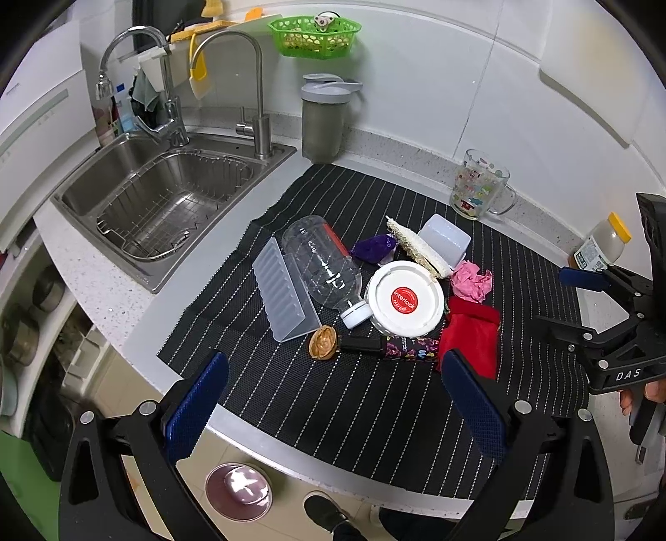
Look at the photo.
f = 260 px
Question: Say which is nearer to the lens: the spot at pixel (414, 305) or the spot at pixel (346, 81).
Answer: spot at pixel (414, 305)

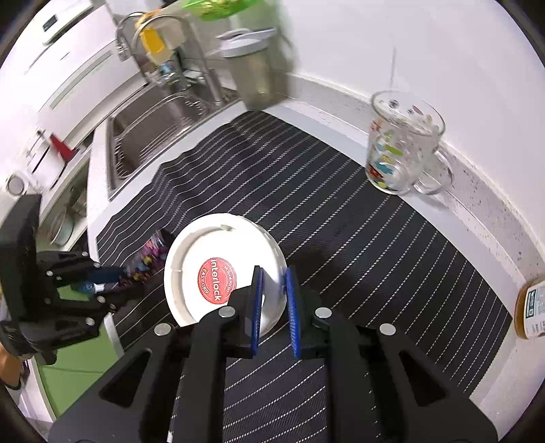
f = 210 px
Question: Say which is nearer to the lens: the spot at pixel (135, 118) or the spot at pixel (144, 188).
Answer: spot at pixel (144, 188)

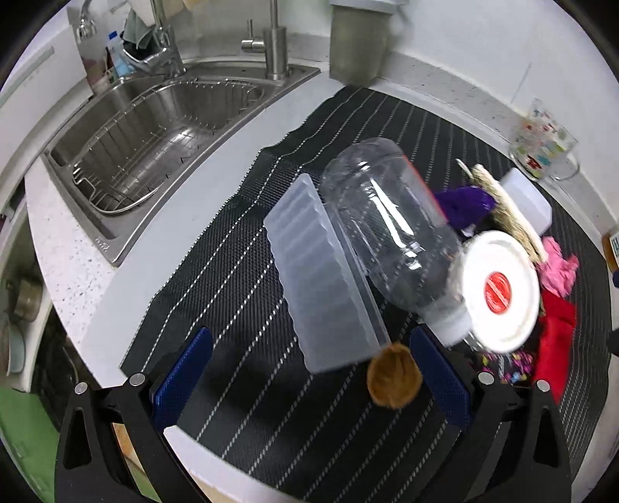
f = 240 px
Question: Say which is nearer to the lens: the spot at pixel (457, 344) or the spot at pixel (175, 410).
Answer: spot at pixel (175, 410)

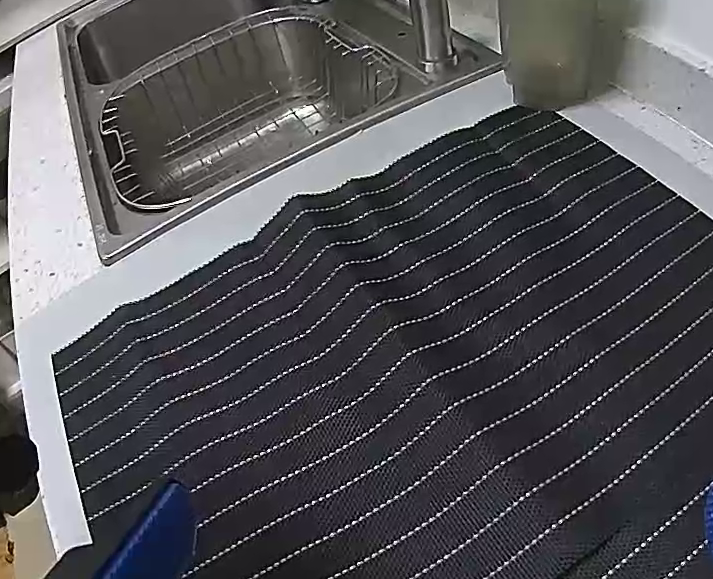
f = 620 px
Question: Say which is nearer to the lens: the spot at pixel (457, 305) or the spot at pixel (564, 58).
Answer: spot at pixel (457, 305)

